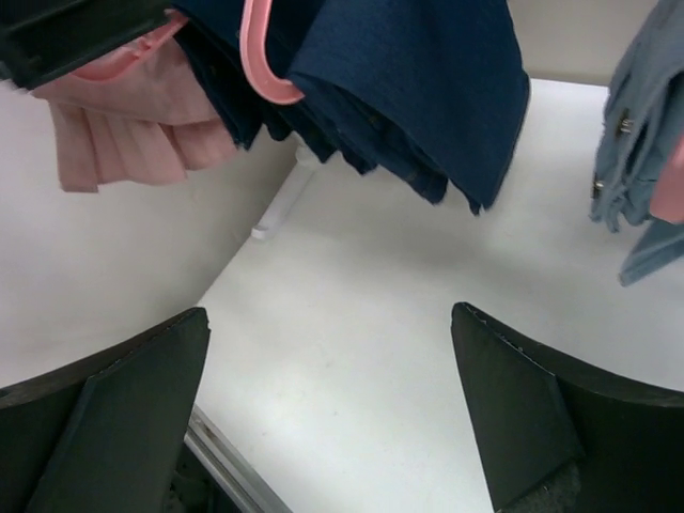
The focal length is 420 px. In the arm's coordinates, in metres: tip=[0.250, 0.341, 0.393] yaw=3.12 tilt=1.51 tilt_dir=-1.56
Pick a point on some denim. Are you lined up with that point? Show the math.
Denim: pixel (409, 75)
Spot straight below the gripper: (487, 474)
Offset right in the picture: about 0.032 m, ignoring height (the point only appears left of the landing spot because of the viewpoint)
Offset up in the picture: about 0.233 m
Picture right, in the arm's axes = (cos(yaw), sin(yaw)) = (cos(3.12), sin(3.12)) = (-1.000, 0.022)
Picture up, in the arm's axes = (-sin(yaw), cos(yaw)) = (-0.022, -1.000)
Move = offset right * picture right + offset up * picture up = 0.032 * (-1.000, 0.022) + 0.233 * (-0.022, -1.000) = (-0.037, -0.232) m
Goal = tip + move = (0.250, 0.341) + (-0.037, -0.232) = (0.213, 0.109) m
Length of the move = sqrt((-0.037)^2 + (-0.232)^2) = 0.235 m
Lined up (within 0.02 m)? 0.235 >= 0.02, so no
